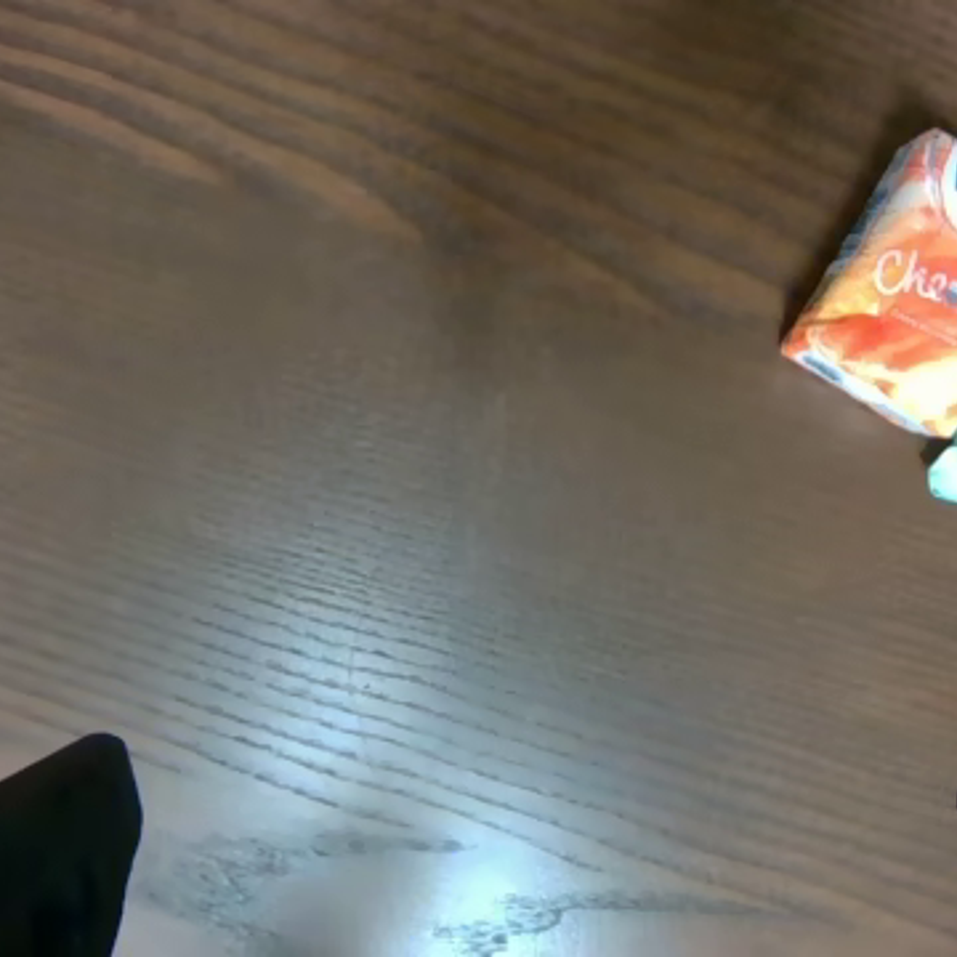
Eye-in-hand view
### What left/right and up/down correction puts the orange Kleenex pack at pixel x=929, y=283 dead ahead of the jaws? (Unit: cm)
11 centimeters to the right / 2 centimeters up

